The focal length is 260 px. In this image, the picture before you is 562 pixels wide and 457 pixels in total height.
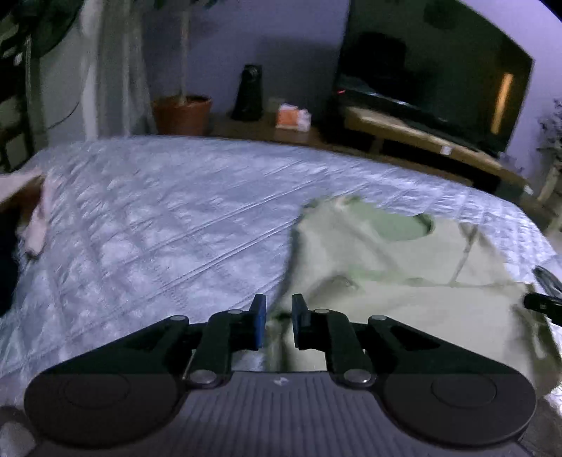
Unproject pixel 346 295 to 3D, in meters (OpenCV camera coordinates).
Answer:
(0.055, 0.045, 0.210)

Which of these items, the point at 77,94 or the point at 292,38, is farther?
the point at 292,38

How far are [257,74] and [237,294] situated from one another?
991mm

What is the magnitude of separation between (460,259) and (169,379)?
1.084 ft

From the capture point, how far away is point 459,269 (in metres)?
0.26

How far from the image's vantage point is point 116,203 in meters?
0.28

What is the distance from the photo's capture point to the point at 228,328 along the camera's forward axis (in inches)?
3.46

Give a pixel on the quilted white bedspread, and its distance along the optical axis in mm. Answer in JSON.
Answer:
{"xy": [158, 218], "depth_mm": 268}

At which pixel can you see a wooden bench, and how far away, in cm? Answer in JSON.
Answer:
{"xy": [421, 137], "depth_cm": 84.3}

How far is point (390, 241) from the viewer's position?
28.0 centimetres

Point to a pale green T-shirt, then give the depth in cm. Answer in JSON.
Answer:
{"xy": [403, 266], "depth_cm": 24.9}

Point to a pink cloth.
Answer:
(35, 225)

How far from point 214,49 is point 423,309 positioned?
51.92 inches

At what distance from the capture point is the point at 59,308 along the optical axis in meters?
0.16

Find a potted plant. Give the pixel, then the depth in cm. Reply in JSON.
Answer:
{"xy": [183, 112], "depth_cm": 79.5}

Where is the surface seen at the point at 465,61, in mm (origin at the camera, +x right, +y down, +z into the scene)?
(828, -795, 737)

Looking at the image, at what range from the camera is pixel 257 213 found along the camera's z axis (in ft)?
0.98

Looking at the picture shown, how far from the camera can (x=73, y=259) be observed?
20.3 cm

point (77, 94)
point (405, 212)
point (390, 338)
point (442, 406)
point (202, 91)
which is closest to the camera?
point (442, 406)

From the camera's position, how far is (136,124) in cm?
90.6

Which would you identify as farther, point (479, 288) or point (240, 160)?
point (240, 160)

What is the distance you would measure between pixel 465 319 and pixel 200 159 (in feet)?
1.34

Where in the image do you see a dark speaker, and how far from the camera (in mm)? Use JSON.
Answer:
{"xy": [247, 93], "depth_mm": 948}
